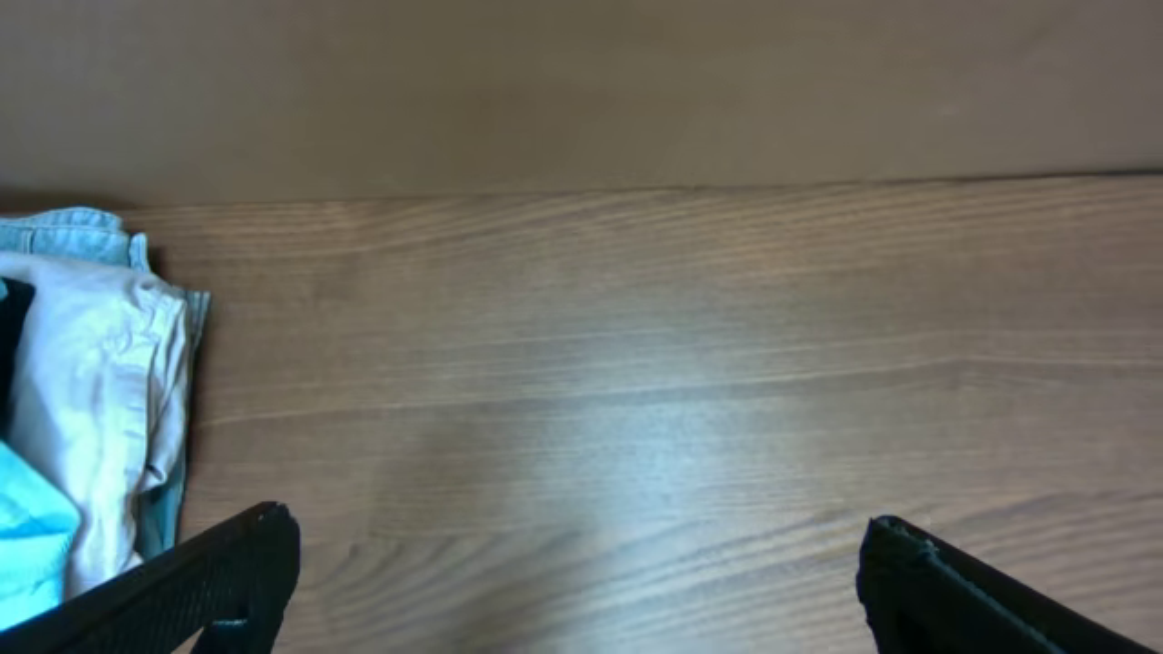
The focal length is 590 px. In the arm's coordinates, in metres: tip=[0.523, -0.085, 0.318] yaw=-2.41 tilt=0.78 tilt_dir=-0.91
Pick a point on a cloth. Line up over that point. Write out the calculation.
Cloth: at (39, 515)
Spot straight below the gripper: (544, 524)
Gap right in the picture ≈ -0.252 m
Gap up in the picture ≈ 0.002 m
Picture right, in the arm's axes = (cos(yaw), sin(yaw)) = (cos(-2.41), sin(-2.41)) = (-0.744, -0.668)
Picture up, in the arm's axes = (-sin(yaw), cos(yaw)) = (0.668, -0.744)
Move = gap right * picture right + gap up * picture up = -0.252 * (-0.744, -0.668) + 0.002 * (0.668, -0.744) = (0.189, 0.167) m
Goal = tip + move = (0.523, -0.085) + (0.189, 0.167) = (0.712, 0.082) m
Distance to move = sqrt(0.189^2 + 0.167^2) = 0.252 m
Already lined up (within 0.02 m)? 0.252 >= 0.02, so no
